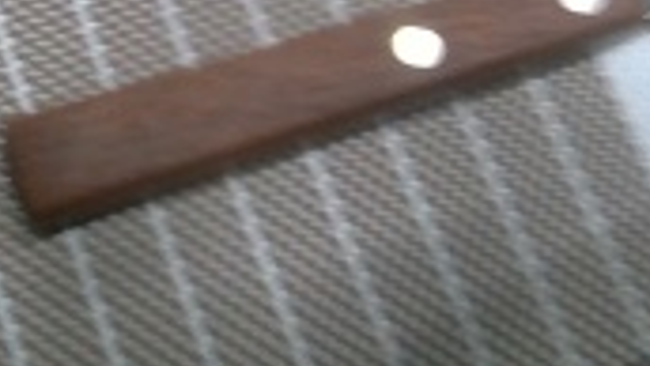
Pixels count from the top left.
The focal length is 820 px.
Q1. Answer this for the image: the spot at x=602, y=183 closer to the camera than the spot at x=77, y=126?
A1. No

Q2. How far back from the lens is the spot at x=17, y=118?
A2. 111 millimeters

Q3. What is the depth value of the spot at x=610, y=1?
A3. 128 millimeters

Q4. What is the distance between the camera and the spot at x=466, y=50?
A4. 121 millimeters

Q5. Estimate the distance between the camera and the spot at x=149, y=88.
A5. 114 millimeters

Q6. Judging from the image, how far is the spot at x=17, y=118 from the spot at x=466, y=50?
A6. 65 millimeters

